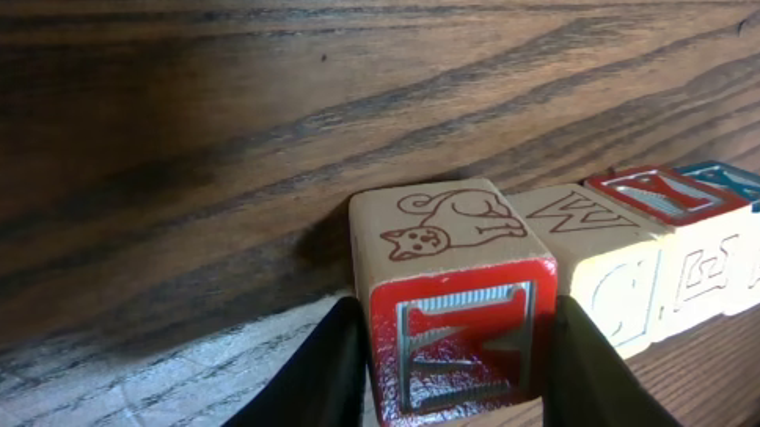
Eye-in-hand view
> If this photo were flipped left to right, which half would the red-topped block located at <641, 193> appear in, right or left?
left
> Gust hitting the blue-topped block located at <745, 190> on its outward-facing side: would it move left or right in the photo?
left
